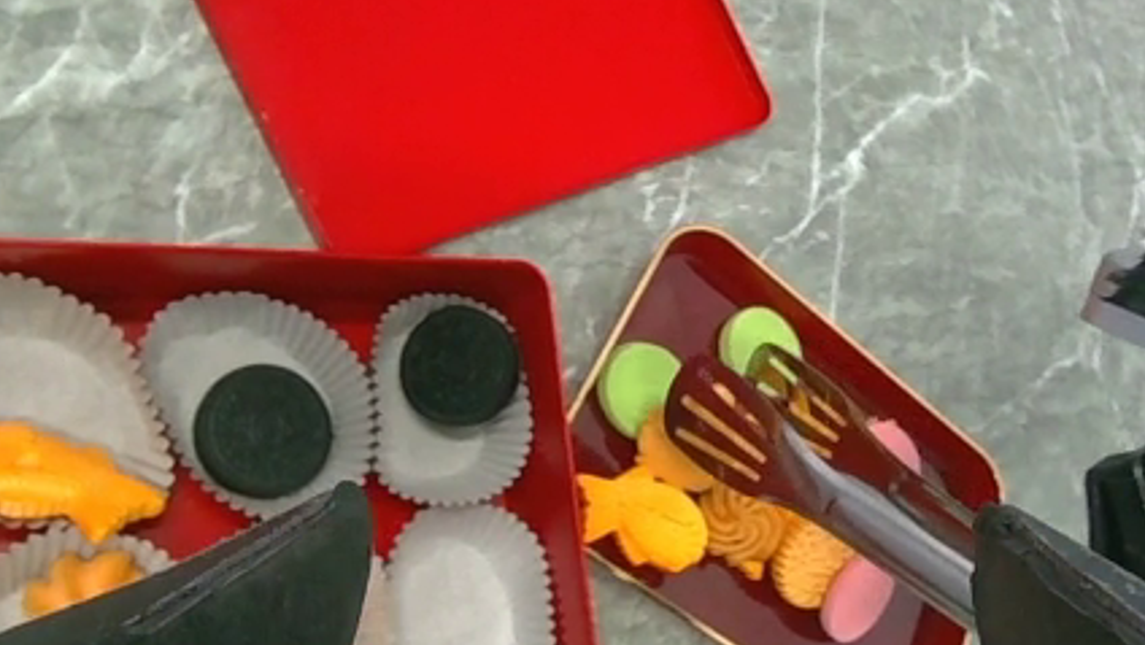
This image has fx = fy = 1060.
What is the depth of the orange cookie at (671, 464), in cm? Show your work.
Actual span ~ 3.6 cm
Edges: (642, 428), (694, 493)
Span in the image = sqrt((694 - 642)**2 + (493 - 428)**2) = 83 px
Depth = focal length * actual span / span in the image = 1060 * 3.6 / 83 = 46.0 cm
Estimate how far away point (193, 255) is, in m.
0.32
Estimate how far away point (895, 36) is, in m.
0.63
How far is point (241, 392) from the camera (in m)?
0.36
